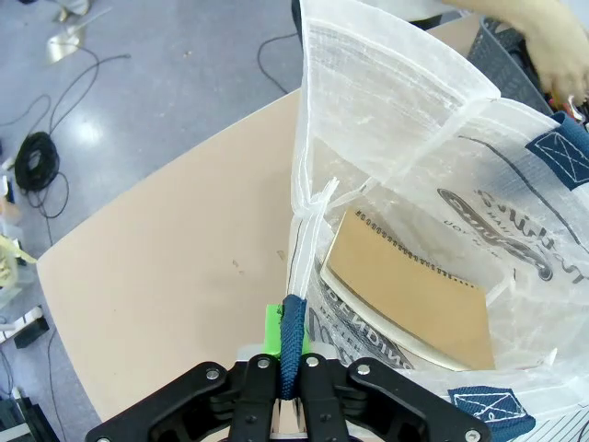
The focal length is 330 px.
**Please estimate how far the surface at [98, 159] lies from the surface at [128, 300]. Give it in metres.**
approx. 1.326m

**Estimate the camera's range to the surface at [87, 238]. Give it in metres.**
approx. 0.429m

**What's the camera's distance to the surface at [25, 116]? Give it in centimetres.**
approx. 156.2cm

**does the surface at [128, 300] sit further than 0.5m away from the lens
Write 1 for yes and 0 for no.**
0

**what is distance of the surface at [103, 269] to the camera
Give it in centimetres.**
approx. 41.9cm

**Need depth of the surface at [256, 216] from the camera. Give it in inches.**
approx. 16.2in

